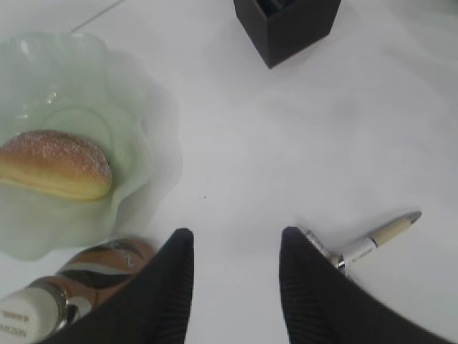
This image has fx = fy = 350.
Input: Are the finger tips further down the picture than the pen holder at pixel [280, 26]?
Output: Yes
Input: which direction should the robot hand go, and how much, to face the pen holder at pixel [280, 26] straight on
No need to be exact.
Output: Right 38 mm / up 71 mm
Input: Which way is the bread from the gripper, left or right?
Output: Left
